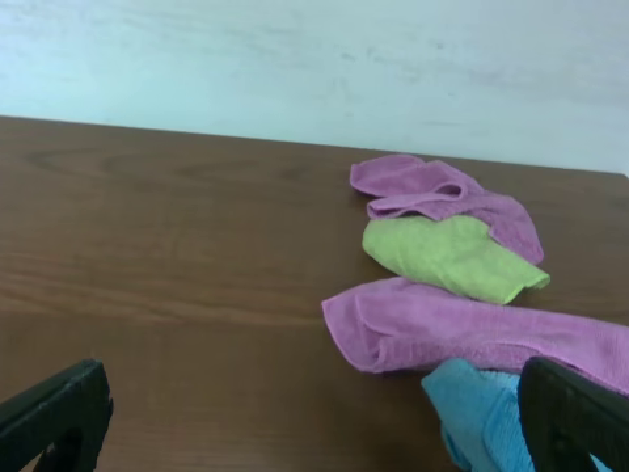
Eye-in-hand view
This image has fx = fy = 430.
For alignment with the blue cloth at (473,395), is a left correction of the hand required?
no
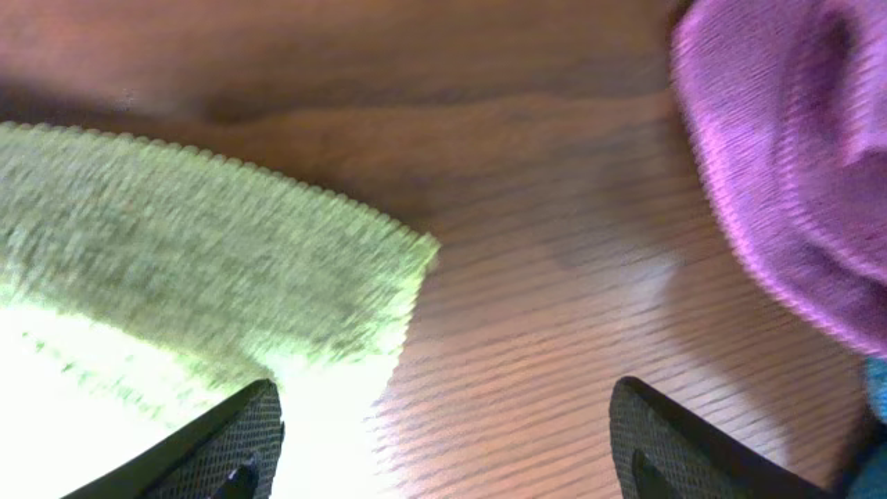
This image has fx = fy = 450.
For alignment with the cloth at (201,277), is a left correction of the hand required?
yes
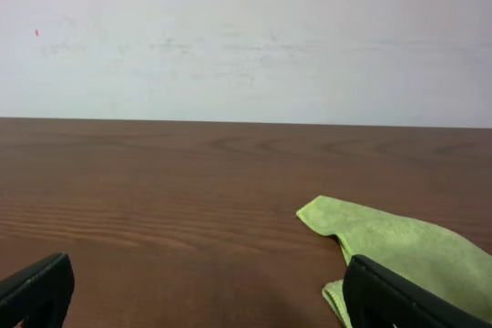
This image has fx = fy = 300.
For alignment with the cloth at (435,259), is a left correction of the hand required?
no
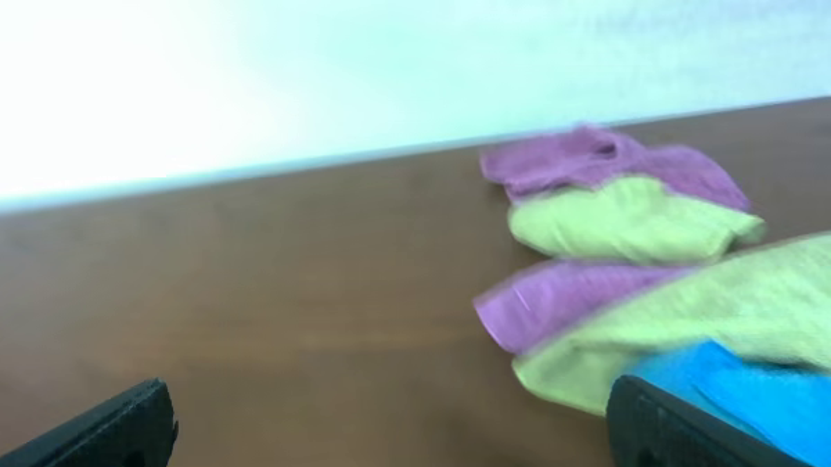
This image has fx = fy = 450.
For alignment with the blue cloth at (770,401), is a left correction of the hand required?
no
